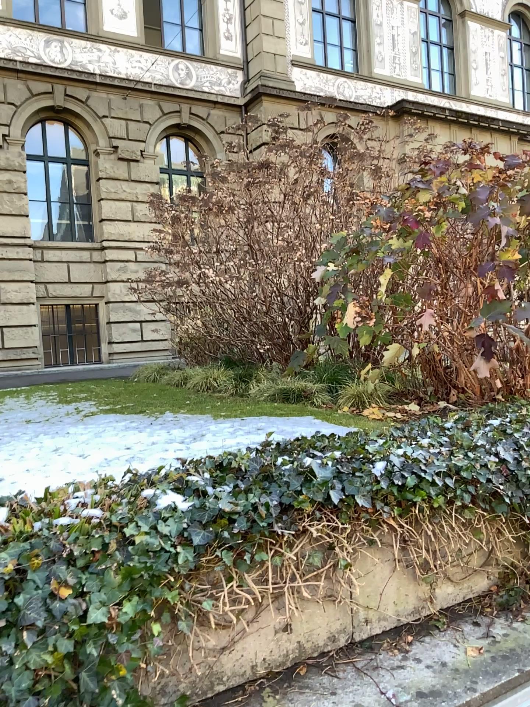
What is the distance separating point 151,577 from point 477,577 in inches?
54.9

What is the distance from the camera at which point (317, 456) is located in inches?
85.0

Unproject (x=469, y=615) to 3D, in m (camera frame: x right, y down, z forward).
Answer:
(0.74, 0.97, 2.11)

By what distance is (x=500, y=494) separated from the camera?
7.25ft

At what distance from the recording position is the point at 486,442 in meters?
2.34

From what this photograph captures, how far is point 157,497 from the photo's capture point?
183 centimetres

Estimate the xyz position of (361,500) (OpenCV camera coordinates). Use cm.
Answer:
(33, 51, 195)

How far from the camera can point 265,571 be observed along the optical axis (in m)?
1.76

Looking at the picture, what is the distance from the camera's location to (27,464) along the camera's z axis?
3059mm

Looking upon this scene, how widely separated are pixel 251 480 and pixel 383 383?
2.70 metres

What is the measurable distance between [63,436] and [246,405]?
153 cm

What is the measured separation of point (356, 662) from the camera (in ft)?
6.11

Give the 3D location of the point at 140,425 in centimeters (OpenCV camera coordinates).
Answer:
(-85, 55, 403)

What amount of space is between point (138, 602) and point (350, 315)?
2.64 metres

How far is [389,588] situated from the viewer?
6.77 ft

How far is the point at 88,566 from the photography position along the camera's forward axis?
146 centimetres

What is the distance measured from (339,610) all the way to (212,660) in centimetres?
47

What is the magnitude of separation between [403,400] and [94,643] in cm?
361

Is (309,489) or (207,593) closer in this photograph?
(207,593)
